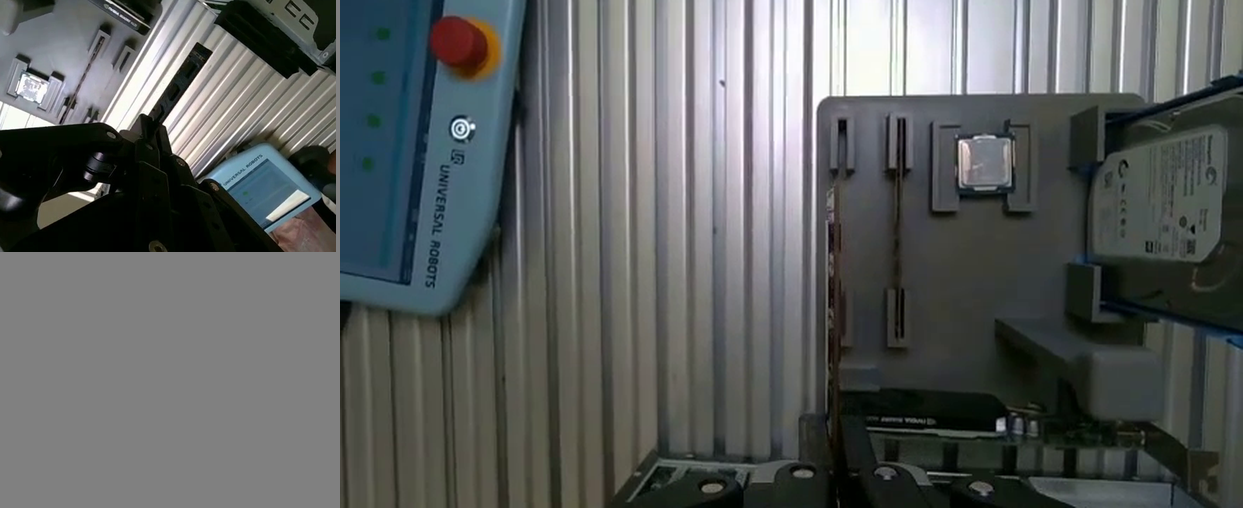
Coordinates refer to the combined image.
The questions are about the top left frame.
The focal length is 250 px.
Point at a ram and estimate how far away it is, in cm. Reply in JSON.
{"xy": [182, 81], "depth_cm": 13.5}
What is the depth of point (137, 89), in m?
0.364
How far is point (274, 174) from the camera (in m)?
0.429
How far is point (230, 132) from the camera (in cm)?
41.5
